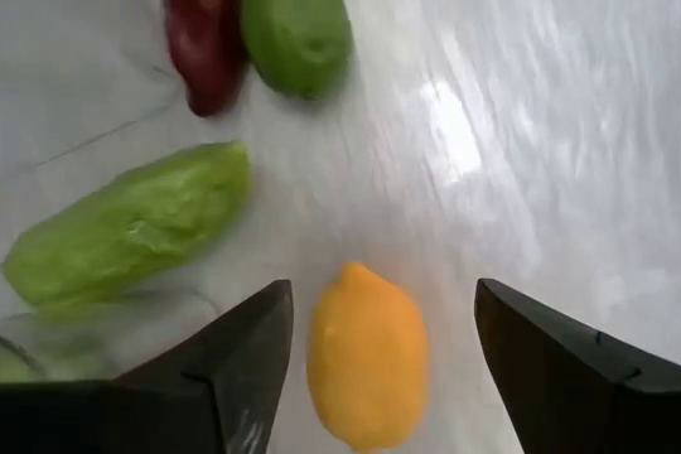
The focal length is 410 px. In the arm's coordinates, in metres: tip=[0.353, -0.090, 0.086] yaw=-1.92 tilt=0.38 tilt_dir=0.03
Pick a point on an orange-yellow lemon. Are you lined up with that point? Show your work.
Orange-yellow lemon: pixel (367, 356)
Going straight down, the gripper lands at: (397, 266)
Error right in the picture ~ -0.008 m
Error up in the picture ~ -0.026 m
Picture right, in the arm's axes = (cos(yaw), sin(yaw)) = (cos(-1.92), sin(-1.92)) = (-0.342, -0.940)
Picture up, in the arm's axes = (-sin(yaw), cos(yaw)) = (0.940, -0.342)
Move = error right * picture right + error up * picture up = -0.008 * (-0.342, -0.940) + (-0.026) * (0.940, -0.342) = (-0.022, 0.016) m
Goal = tip + move = (0.353, -0.090) + (-0.022, 0.016) = (0.331, -0.074) m
Length of the move = sqrt((-0.022)**2 + 0.016**2) = 0.027 m
Lined up (within 0.02 m)? 0.027 >= 0.02, so no
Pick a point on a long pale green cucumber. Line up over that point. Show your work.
Long pale green cucumber: pixel (128, 227)
Going straight down, the gripper lands at: (397, 266)
Error right in the picture ~ -0.109 m
Error up in the picture ~ 0.019 m
Picture right, in the arm's axes = (cos(yaw), sin(yaw)) = (cos(-1.92), sin(-1.92)) = (-0.342, -0.940)
Picture up, in the arm's axes = (-sin(yaw), cos(yaw)) = (0.940, -0.342)
Move = error right * picture right + error up * picture up = -0.109 * (-0.342, -0.940) + 0.019 * (0.940, -0.342) = (0.055, 0.096) m
Goal = tip + move = (0.353, -0.090) + (0.055, 0.096) = (0.408, 0.006) m
Length of the move = sqrt(0.055**2 + 0.096**2) = 0.111 m
Lined up already (within 0.02 m)? 0.111 >= 0.02, so no
